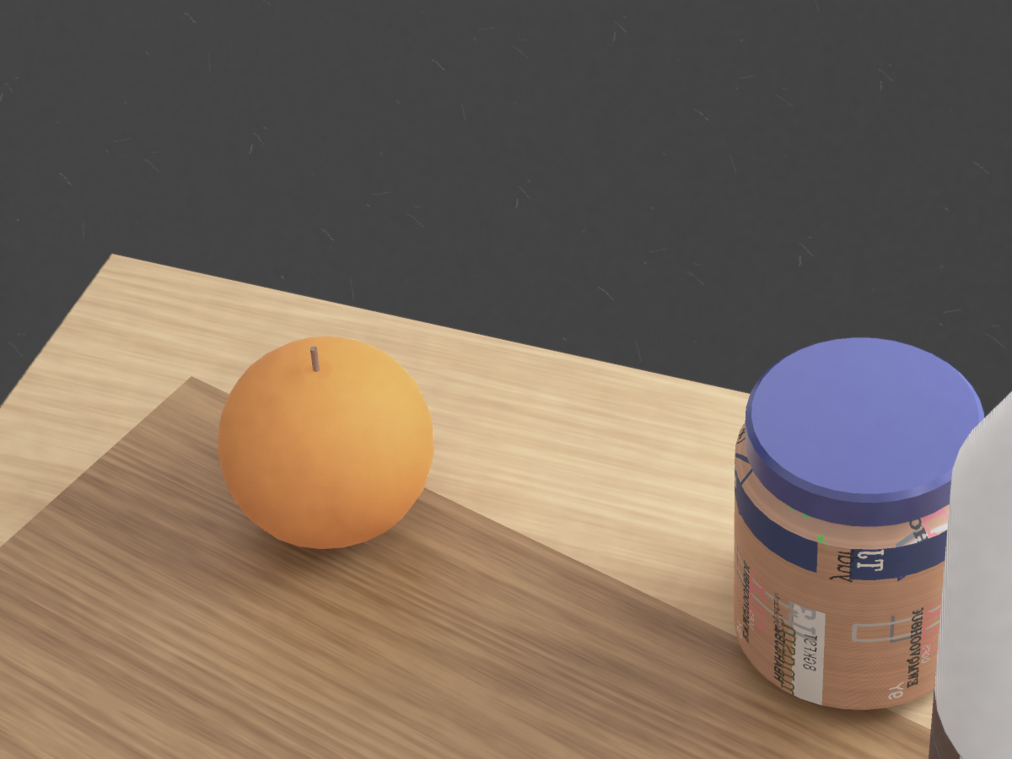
Q: Estimate how far from the lens the point at [991, 499] is. Roughly is fine. Use a full sentence.
A: Measured from the camera, the point at [991, 499] is 0.7 m away.
Q: Check if the point at [824, 379] is closer to camera than the point at [804, 332]. (yes/no)
A: Yes.
Q: Is the point at [949, 174] more distant from the camera than 5 m? (yes/no)
A: No.
Q: Along the viewing direction, how far away is the jar located at [847, 519]? Roughly is fine. Use a full sentence.
A: By my estimate, the jar located at [847, 519] is 0.9 m from the camera.
Q: which of the point at [46, 218] and the point at [833, 416] does the camera see from farther away
Use a full sentence.
A: Between the point at [46, 218] and the point at [833, 416], the one lying at greater depth is the point at [46, 218].
Q: Estimate the distance that separates the jar located at [847, 519] and the point at [991, 499]. Roughly is fine. Use a full sentence.
A: The 3D distance between the jar located at [847, 519] and the point at [991, 499] comes to 0.2 m.
Q: Say the depth of the point at [492, 229]. Roughly is fine. Use a full sentence.
A: The range from the camera to the point at [492, 229] is 2.5 m.
